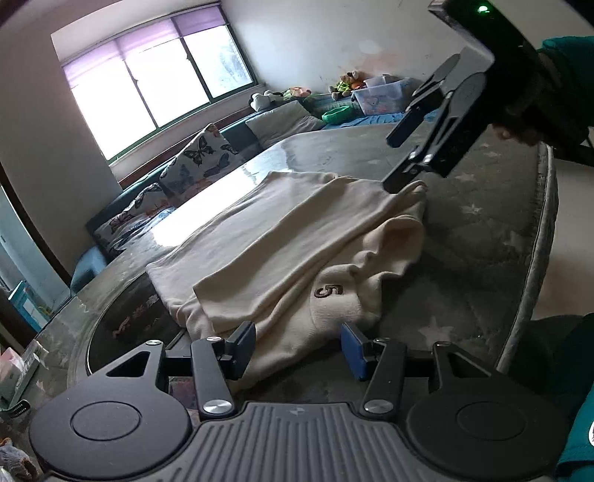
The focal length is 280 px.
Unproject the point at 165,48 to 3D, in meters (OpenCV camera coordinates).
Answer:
(-1.471, -2.354, 2.095)

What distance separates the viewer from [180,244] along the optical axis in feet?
1.379

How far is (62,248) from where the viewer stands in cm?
152.9

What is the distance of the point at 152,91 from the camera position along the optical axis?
2.213m

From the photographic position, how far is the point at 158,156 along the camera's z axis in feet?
7.126

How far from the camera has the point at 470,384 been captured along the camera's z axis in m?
0.061

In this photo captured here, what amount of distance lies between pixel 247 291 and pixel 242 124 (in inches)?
90.43

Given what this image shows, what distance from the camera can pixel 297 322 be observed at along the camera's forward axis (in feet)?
0.612

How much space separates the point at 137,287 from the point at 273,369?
0.320 m

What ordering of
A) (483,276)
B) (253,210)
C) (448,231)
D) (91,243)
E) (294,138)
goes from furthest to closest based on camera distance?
(91,243)
(294,138)
(253,210)
(448,231)
(483,276)

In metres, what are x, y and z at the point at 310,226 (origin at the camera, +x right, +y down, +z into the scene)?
(0.012, -0.036, 0.285)

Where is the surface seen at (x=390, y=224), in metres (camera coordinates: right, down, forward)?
(0.068, -0.027, 0.198)

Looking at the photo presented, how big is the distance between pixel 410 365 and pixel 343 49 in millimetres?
2679

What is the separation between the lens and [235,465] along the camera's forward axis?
0.137ft

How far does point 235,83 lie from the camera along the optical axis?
2769mm

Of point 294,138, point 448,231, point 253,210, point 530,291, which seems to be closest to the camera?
point 530,291

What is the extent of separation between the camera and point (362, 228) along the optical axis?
0.781 feet

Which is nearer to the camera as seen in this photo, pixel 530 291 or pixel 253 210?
pixel 530 291

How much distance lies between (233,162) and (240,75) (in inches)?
66.06

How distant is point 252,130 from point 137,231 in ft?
4.196

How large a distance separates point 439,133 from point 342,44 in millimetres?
2529

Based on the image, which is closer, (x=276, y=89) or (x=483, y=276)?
(x=483, y=276)

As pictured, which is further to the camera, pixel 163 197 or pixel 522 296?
pixel 163 197
